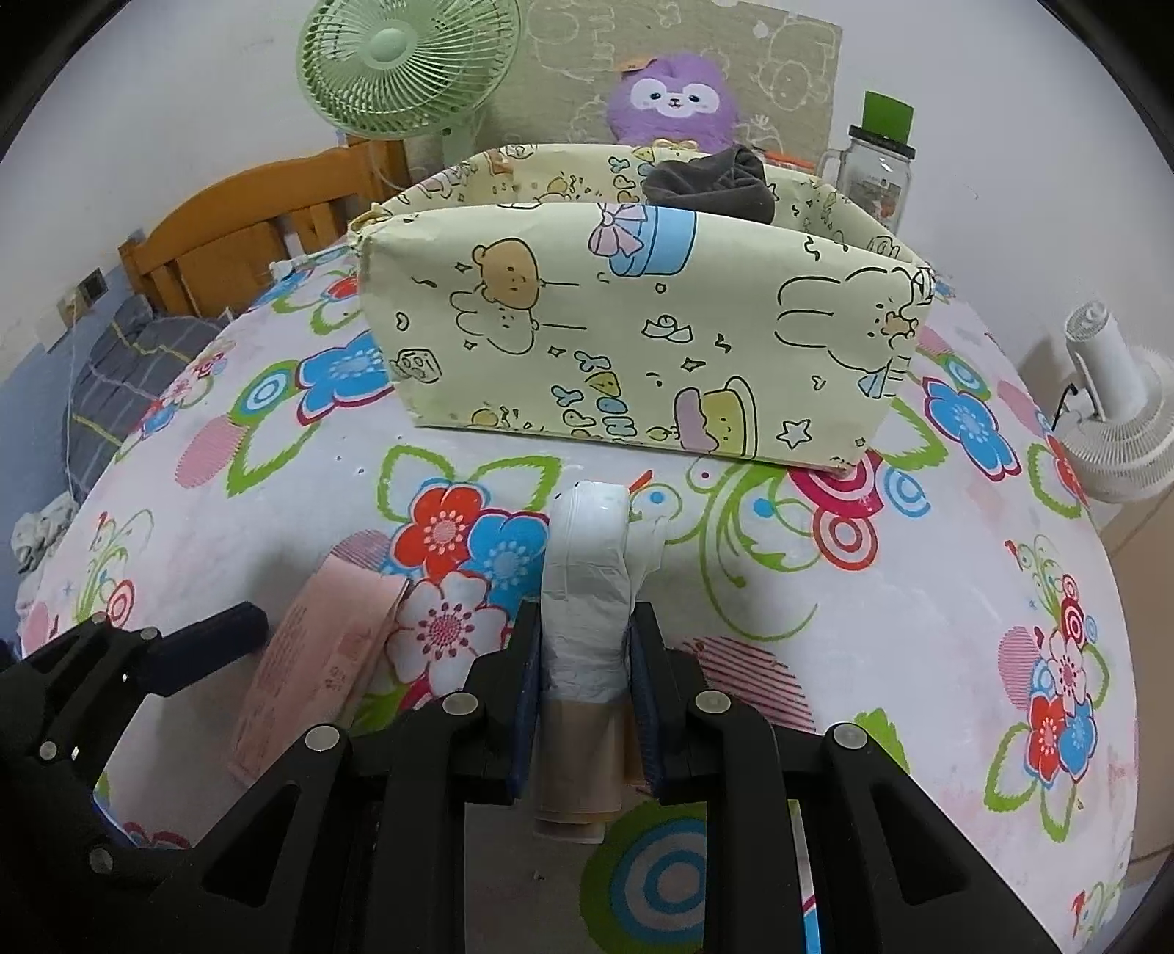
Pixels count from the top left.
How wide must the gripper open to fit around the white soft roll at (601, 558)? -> 2.5 cm.
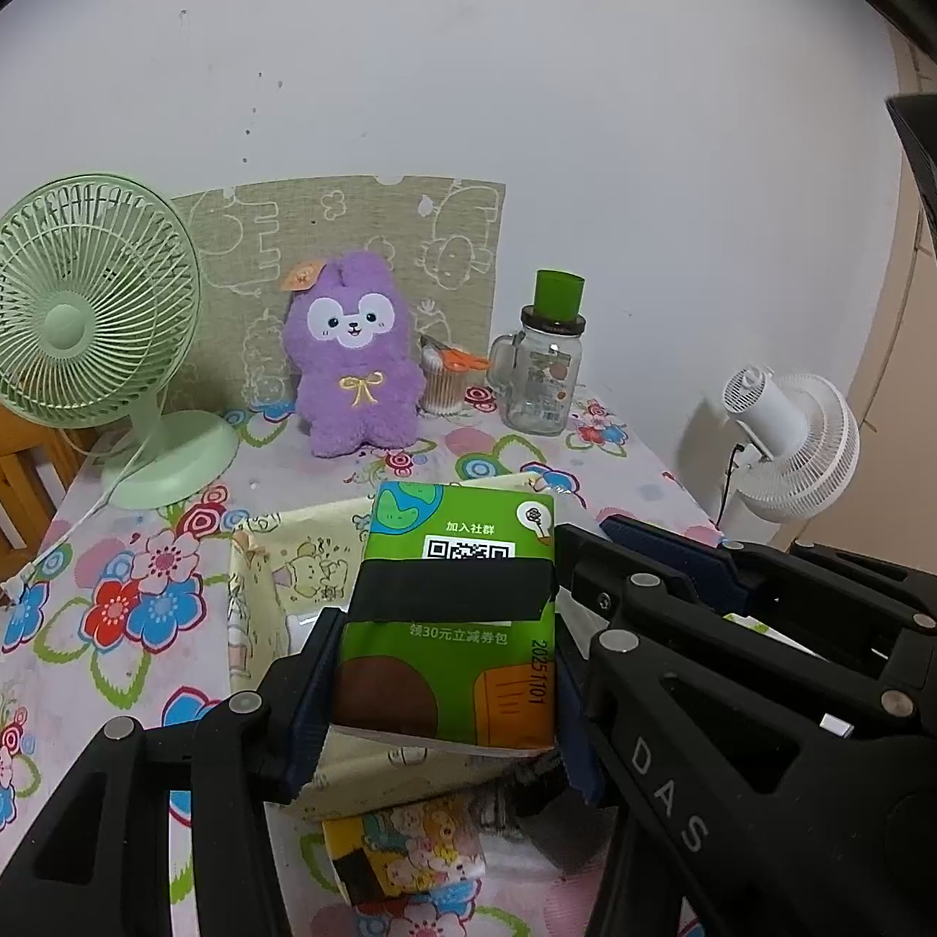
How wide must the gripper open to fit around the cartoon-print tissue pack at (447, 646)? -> 4.9 cm.
